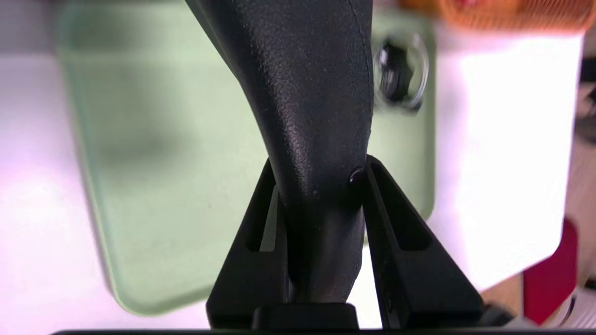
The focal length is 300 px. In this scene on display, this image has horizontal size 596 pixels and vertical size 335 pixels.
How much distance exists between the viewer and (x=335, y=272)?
117 mm

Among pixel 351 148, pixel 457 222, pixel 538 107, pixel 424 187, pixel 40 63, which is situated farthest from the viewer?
pixel 538 107

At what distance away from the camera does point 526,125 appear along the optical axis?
1.719 ft

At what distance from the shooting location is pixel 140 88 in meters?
0.247

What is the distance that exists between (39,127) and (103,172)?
2.09 inches

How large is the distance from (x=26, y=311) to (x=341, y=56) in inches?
11.98

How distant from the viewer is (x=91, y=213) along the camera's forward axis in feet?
0.799

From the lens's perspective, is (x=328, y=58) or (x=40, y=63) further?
(x=40, y=63)

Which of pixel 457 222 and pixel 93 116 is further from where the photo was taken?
pixel 457 222

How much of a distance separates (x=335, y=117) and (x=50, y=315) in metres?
0.292

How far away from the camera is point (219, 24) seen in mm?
70

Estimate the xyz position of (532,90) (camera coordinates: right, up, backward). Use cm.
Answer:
(41.2, 13.9, -52.0)

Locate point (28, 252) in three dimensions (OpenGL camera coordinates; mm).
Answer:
(-207, -64, -228)

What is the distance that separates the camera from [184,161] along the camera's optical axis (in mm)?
270

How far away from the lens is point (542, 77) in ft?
1.736

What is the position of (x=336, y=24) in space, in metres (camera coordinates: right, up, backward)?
(0.010, 0.038, -0.078)

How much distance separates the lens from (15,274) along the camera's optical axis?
8.92 inches

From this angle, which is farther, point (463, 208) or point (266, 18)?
point (463, 208)

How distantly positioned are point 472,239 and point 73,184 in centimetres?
53.8

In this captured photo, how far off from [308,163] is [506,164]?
0.550 metres

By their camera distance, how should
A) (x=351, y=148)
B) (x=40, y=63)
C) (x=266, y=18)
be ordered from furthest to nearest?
(x=40, y=63) > (x=351, y=148) > (x=266, y=18)

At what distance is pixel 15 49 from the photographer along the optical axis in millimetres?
211
